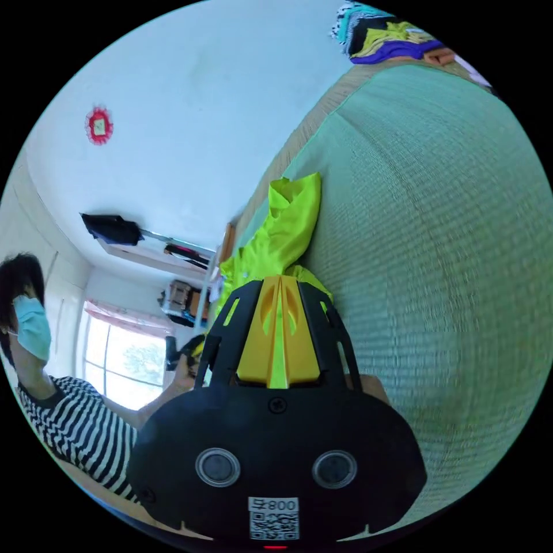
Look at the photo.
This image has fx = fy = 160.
Q: The surface at (150, 264) farther than the surface at (167, 239) by? Answer in a sentence.
A: Seen from the camera, the surface at (150, 264) lies further off than the surface at (167, 239) by about 84.4 cm.
Q: The surface at (283, 139) farther than the surface at (382, 300) by? Answer in a sentence.
A: Seen from the camera, the surface at (283, 139) lies further off than the surface at (382, 300) by about 50.4 cm.
Q: The surface at (149, 348) farther than the surface at (247, 250) by? Answer in a sentence.
A: Seen from the camera, the surface at (149, 348) lies further off than the surface at (247, 250) by about 241.3 cm.
Q: What's the camera's distance to the surface at (249, 162)? Answer in a sentence.
A: The depth of the surface at (249, 162) is 84.4 cm.
Q: If I drew a straight line from the surface at (283, 139) to the surface at (167, 239), how long would it be? Answer in a sentence.
A: As the crow flies, the surface at (283, 139) to the surface at (167, 239) is 168.0 cm.
Q: distance from the surface at (150, 264) to the surface at (247, 250)? Answer in a sentence.
A: distance from the surface at (150, 264) to the surface at (247, 250) is roughly 285.2 cm
